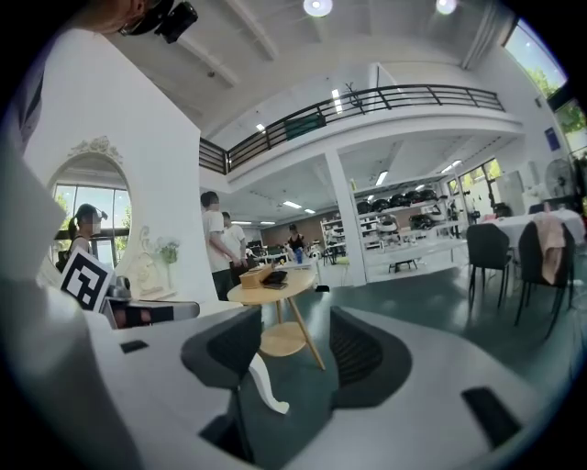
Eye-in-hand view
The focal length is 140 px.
Where along the depth axis is the spot at pixel 387,210, counting from the camera? [m] Roughly is fine. Return JSON.
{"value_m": 2.0}

depth check: the spot at pixel 305,297 vs the spot at pixel 331,238, which is farther
Return JSON.
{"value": "spot at pixel 331,238"}

Camera-to-spot at pixel 266,218 range? [m] Roughly is fine. Return JSON.
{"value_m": 5.4}

Please tell me the depth of the spot at pixel 230,169 as seen from the camera. [m] Roughly is fine. Return JSON.
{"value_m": 3.1}

